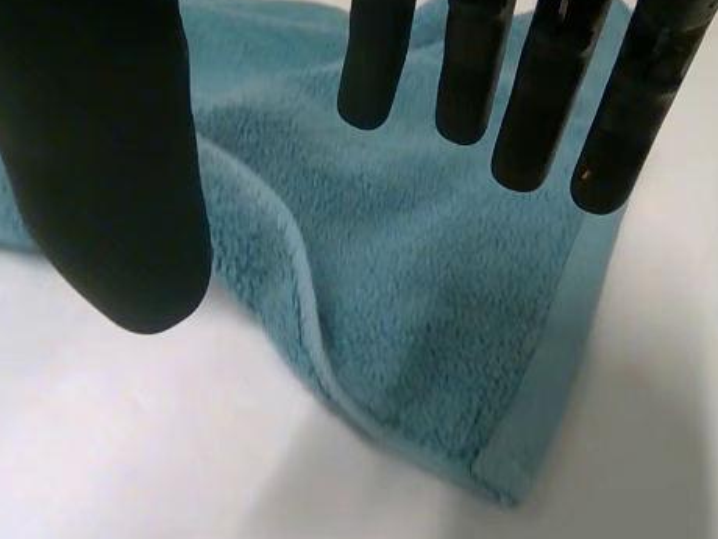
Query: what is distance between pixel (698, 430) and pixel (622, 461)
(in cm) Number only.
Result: 3.2
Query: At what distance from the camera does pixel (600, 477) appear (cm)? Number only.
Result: 20.8
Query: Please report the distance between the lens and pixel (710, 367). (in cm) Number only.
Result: 23.1
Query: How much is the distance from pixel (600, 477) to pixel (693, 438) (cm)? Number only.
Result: 3.9
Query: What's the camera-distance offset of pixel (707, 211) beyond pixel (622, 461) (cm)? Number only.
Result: 7.7
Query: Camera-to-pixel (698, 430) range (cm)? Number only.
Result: 21.7
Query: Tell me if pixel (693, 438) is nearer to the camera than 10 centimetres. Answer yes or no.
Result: no
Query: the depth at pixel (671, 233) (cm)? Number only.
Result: 27.7
